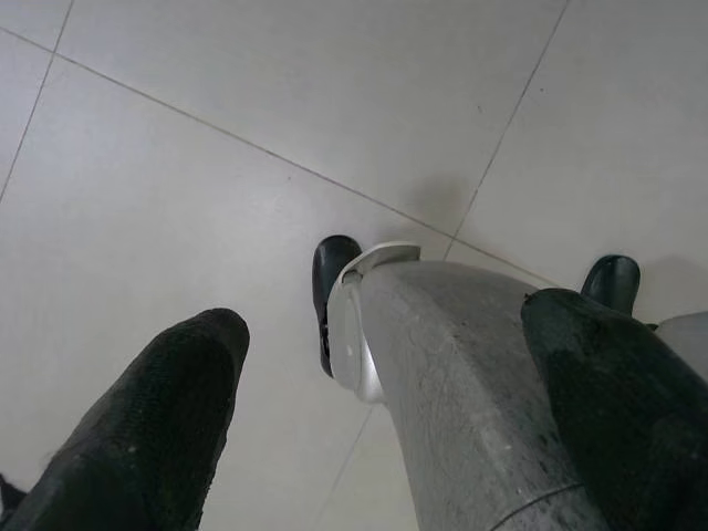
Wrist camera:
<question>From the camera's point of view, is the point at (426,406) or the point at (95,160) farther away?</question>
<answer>point at (95,160)</answer>
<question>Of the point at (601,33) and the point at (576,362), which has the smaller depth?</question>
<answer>point at (576,362)</answer>
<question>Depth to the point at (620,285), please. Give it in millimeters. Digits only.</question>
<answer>637</answer>
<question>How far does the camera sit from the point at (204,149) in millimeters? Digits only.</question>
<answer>587</answer>
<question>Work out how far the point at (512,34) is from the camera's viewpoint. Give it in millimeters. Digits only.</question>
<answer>554</answer>
